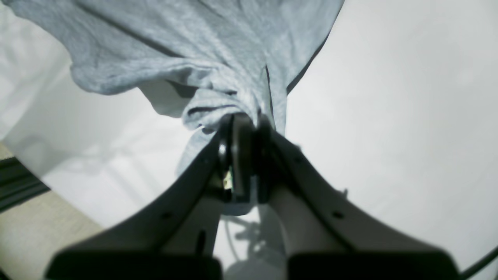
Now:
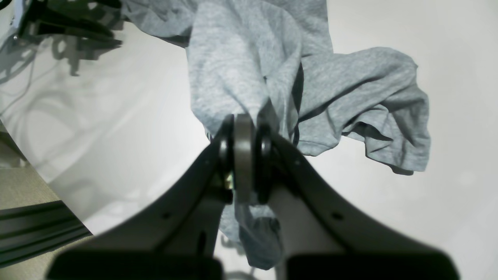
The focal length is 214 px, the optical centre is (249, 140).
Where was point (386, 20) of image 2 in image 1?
out of view
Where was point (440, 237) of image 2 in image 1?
[377, 187]
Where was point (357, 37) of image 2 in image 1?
out of view
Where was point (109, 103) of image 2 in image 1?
[48, 51]
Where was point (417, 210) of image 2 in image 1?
[361, 165]
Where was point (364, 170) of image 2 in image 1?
[320, 129]
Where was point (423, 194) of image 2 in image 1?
[369, 151]
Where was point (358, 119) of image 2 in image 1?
moved
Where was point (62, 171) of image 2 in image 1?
[8, 127]
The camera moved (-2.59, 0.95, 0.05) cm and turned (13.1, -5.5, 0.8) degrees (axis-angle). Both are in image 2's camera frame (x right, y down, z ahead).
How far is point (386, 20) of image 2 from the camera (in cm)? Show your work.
Same point in image 1: out of view, so can't triangulate
Depth by eye ~ 28.6 cm
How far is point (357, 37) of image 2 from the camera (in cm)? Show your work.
Same point in image 1: out of view, so can't triangulate
Depth by eye ~ 28.9 cm
